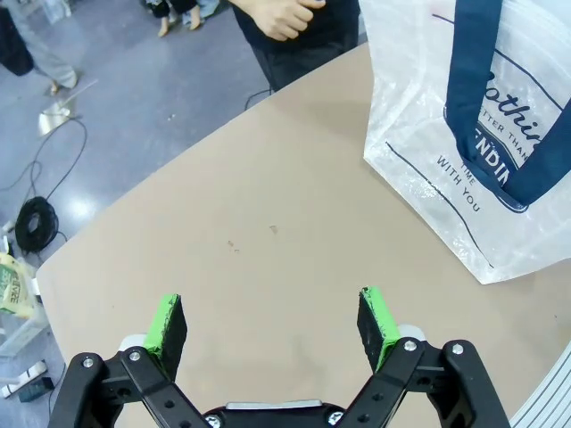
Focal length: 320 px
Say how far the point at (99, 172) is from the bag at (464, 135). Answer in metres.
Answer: 1.793
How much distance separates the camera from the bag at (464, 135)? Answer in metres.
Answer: 0.276
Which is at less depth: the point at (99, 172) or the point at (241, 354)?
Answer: point at (241, 354)
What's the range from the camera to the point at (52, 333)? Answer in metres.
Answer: 1.283
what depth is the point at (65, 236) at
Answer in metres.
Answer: 1.463
